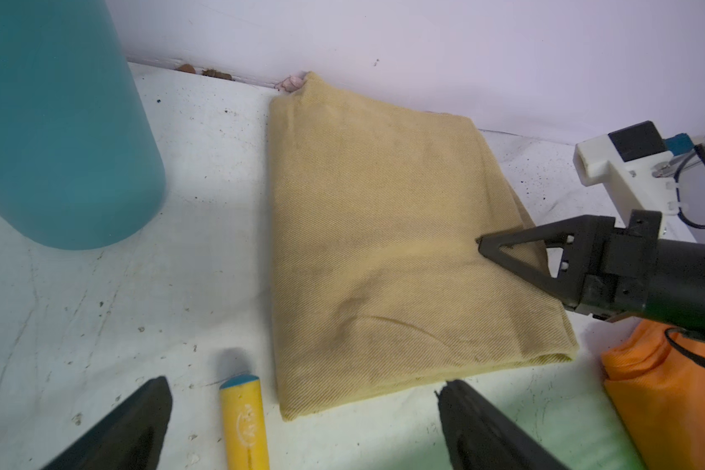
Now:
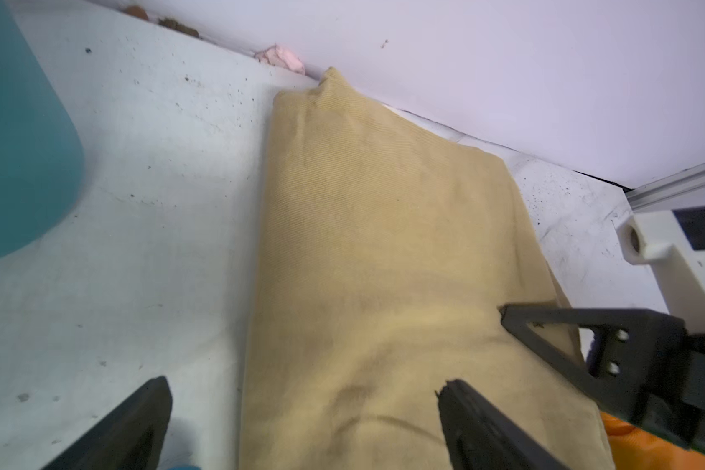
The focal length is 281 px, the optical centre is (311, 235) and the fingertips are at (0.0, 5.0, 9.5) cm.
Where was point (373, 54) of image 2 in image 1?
[369, 70]
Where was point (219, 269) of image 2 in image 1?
[259, 245]
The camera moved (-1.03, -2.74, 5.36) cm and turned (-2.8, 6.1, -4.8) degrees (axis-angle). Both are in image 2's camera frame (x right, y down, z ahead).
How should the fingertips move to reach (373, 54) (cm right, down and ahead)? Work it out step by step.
Match in image 1: (369, 70)
Lens distortion: small, but non-square pixels can throw off triangulation
Depth ≈ 25.0 cm
Right of the camera ≈ 5.5 cm
Down from the camera ≈ -15.1 cm
From the fingertips = (right, down, depth) - fingertips = (5.5, -15.1, 25.0) - (0.0, 5.0, 9.5) = (5.5, -20.1, 15.5) cm
Is that point where the fingertips would close? no
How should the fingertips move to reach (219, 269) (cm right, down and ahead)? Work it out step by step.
Match in image 1: (259, 245)
Lens distortion: small
Corrected for the turn = (259, 245) rotated by (2.8, -6.1, 4.8) degrees = (227, 226)
Shift in y = 226 - 269 = -43 px
Pixels from centre = 226 - 235 = -9 px
Depth = (focal length * move down - pixels from centre * move ahead) / shift = (281 * (-2.74) - (-9) * 5.36) / (-43) = (-769.94 - (-48.24)) / (-43) = -721.7 / (-43) = 16.8 cm
Right of the camera = (x - centre x) * depth / focal length = (219 - 311) * 16.8 / 281 = -5.5 cm
Down from the camera = (y - centre y) * depth / focal length = (269 - 235) * 16.8 / 281 = 2.0 cm
From the fingertips = (right, down, depth) - fingertips = (-5.5, 2.0, 16.8) - (0.0, 5.0, 9.5) = (-5.5, -3.0, 7.3) cm
Is that point where the fingertips would close? no
